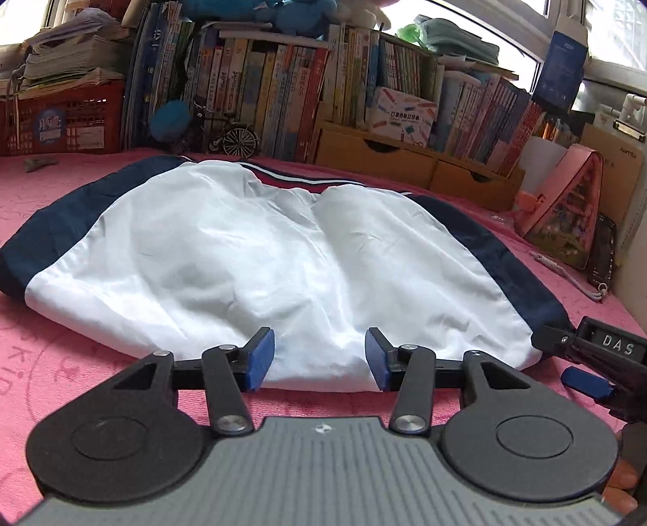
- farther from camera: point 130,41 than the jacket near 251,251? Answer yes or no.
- Yes.
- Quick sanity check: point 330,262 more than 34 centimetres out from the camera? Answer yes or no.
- No.
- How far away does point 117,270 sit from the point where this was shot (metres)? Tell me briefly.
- In camera coordinates, point 117,270 has a depth of 0.168 metres.
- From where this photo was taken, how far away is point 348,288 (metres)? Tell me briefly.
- Point 348,288 sits 0.220 metres from the camera.
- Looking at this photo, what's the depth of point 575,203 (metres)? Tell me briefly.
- The camera sees point 575,203 at a depth of 0.431 metres.
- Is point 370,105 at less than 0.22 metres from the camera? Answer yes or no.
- No.
